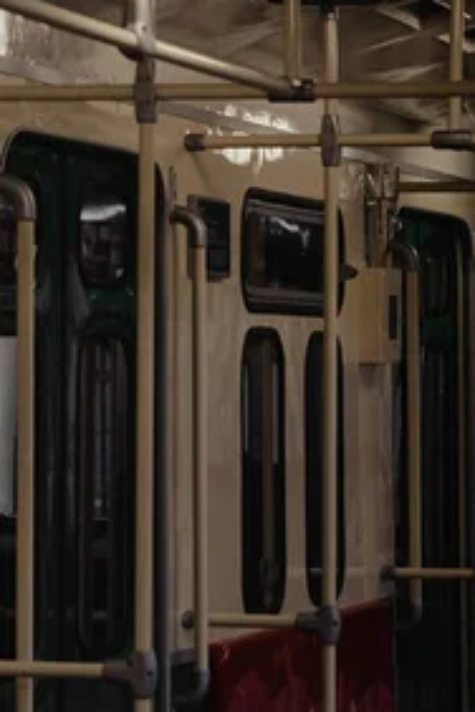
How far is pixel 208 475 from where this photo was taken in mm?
8608

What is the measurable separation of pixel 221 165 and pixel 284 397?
1039mm

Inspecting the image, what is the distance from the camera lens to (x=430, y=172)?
11251 mm

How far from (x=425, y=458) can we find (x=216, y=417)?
2988mm

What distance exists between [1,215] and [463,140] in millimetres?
1351

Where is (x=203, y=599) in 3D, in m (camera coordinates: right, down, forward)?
(-0.10, 0.69, 7.82)

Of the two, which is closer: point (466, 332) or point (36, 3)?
point (36, 3)

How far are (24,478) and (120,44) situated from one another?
1277 millimetres

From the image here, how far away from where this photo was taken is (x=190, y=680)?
26.0 ft

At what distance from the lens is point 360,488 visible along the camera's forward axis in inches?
409

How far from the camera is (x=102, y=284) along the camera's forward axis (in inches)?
305

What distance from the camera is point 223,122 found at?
28.5 ft

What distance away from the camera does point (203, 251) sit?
795 cm

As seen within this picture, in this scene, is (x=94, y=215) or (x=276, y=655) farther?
(x=276, y=655)

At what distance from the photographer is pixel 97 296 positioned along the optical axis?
7.70 metres

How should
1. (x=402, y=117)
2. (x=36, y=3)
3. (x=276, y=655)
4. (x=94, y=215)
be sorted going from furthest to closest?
(x=402, y=117) > (x=276, y=655) > (x=94, y=215) > (x=36, y=3)

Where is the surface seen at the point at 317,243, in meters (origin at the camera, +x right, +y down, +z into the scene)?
(0.28, -0.39, 9.65)

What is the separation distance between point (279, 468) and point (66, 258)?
78.7 inches

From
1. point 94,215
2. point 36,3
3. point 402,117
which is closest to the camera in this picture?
point 36,3

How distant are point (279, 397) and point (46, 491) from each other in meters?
2.08

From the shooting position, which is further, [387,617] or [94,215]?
[387,617]

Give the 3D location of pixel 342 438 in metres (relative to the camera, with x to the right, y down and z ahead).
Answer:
(0.38, 0.30, 10.16)

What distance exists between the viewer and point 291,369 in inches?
372
